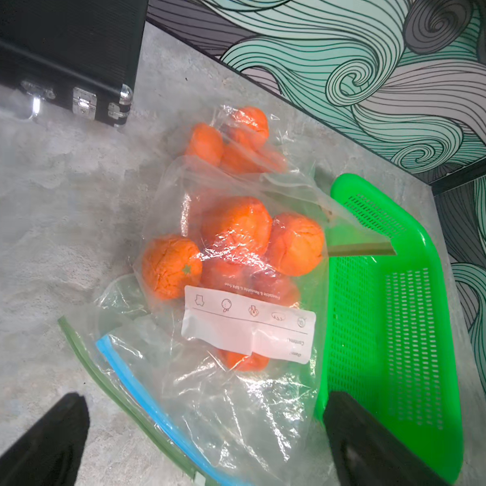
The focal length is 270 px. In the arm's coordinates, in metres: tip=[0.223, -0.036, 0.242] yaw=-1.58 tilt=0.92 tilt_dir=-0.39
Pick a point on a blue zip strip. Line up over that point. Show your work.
Blue zip strip: at (135, 388)
Spot straight below the gripper: (116, 374)
Error right in the picture ≈ 0.018 m
Error up in the picture ≈ -0.012 m
Picture right, in the arm's axes = (cos(yaw), sin(yaw)) = (cos(-1.58), sin(-1.58)) = (-0.009, -1.000)
Picture up, in the arm's axes = (-sin(yaw), cos(yaw)) = (1.000, -0.009)
Move = error right × picture right + error up × picture up = 0.018 × (-0.009, -1.000) + (-0.012) × (1.000, -0.009) = (-0.012, -0.018) m
Target = tip + move = (0.223, -0.036) + (-0.012, -0.018) = (0.211, -0.054) m
Length of the move = √((-0.012)² + (-0.018)²) = 0.022 m
Lined up to begin with (within 0.02 m)? 0.022 ≥ 0.02, so no
